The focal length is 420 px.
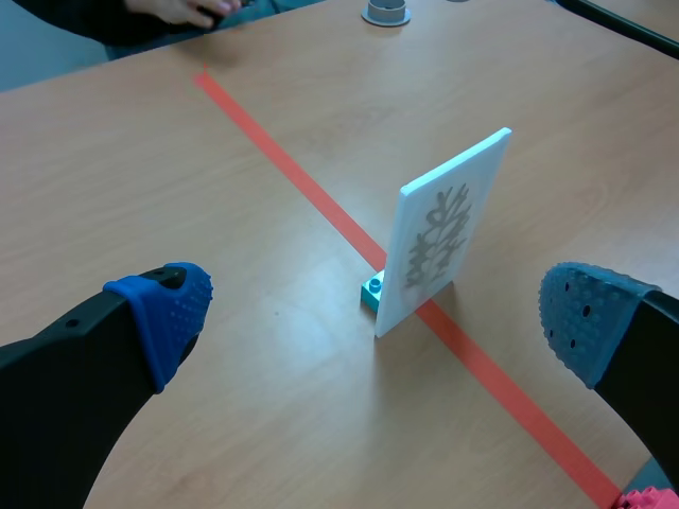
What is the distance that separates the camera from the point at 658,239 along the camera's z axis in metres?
0.385

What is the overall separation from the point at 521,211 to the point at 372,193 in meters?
0.143

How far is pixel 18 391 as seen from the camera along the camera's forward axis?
0.062 m

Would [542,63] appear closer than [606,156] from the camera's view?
No

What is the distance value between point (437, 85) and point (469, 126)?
0.079 metres

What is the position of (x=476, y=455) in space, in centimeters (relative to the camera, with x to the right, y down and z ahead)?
(8.9, 12.9, 27.6)

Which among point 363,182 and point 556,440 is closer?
point 556,440

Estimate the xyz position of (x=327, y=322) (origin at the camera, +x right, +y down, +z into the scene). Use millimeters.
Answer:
(-13, 47, 327)

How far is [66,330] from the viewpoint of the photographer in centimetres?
7.4

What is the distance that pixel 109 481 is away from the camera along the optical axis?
0.260 m

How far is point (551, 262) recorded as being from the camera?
1.199 feet

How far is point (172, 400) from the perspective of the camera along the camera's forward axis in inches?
11.40

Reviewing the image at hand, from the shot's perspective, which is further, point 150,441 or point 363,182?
point 363,182

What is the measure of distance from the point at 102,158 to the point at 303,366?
0.993 ft

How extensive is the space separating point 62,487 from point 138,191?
0.373 m

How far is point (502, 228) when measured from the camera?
0.384 meters

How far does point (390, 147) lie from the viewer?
43.8cm

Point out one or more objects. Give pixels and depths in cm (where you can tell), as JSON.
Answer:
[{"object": "small teal block", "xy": [372, 290]}, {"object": "card", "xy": [442, 228], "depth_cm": 26.4}]
